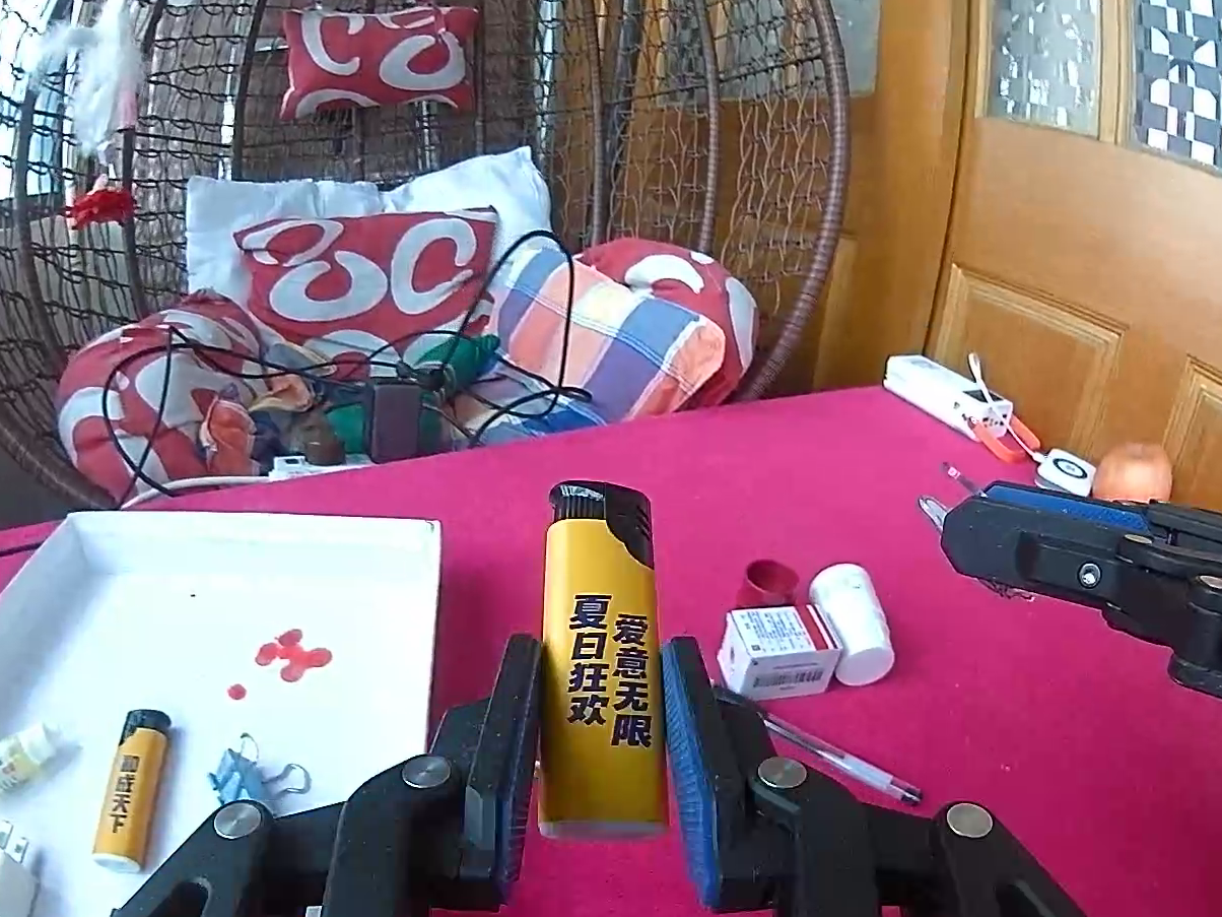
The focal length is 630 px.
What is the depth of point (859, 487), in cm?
46.8
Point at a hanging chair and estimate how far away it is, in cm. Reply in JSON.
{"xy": [708, 148], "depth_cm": 74.9}
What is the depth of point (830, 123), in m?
0.584
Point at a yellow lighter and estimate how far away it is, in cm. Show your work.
Position in the image: (604, 656)
Endpoints: (544, 660), (659, 660)
Span in pixels = 659 - 544 = 115 px
True span: about 2.3 cm
Distance from the camera = focal length * true span / span in pixels = 630 * 2.3 / 115 = 12.6 cm
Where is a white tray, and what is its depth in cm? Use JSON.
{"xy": [99, 595], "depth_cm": 28.7}
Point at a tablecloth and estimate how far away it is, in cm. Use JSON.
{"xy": [1067, 799], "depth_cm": 21.8}
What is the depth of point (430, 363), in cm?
67.3
